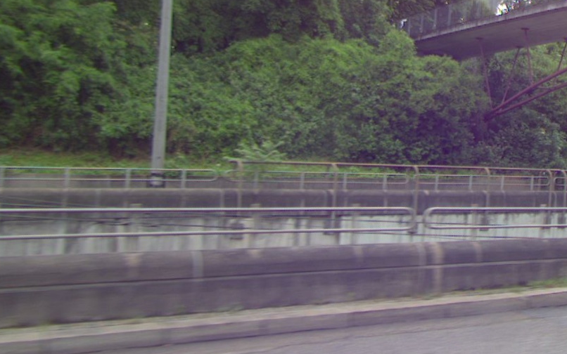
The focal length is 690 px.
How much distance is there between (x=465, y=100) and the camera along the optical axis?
31.3 metres

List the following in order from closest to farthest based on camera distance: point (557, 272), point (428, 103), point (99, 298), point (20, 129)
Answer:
point (99, 298)
point (557, 272)
point (20, 129)
point (428, 103)

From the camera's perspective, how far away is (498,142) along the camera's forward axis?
3185 centimetres

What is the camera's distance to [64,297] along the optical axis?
694 centimetres

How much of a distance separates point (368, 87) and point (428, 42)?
823 centimetres

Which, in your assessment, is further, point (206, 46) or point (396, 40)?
point (206, 46)

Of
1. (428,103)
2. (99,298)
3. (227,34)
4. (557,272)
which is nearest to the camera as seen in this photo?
(99,298)

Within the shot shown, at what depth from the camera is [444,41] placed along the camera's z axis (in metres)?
35.5

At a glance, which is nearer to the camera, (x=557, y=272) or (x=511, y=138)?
(x=557, y=272)

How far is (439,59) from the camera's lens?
30486 mm

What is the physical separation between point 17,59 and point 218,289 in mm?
21474

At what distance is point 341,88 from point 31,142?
11421 millimetres

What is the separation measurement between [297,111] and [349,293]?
21321 mm

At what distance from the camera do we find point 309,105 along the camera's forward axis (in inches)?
1145

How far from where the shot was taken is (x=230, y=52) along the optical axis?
31829mm

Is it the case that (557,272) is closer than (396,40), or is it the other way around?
(557,272)

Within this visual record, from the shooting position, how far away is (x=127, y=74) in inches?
1086

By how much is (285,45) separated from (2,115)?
1160 cm

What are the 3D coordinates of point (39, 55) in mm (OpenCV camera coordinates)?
(-7792, -3849, 25345)

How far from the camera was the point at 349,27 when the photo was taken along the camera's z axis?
3401cm

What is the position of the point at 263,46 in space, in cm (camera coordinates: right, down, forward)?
(-77, -557, 3160)

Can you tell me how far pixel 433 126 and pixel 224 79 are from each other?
8.98 m

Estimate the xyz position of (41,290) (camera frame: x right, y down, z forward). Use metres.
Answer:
(-2.10, 0.99, 6.91)
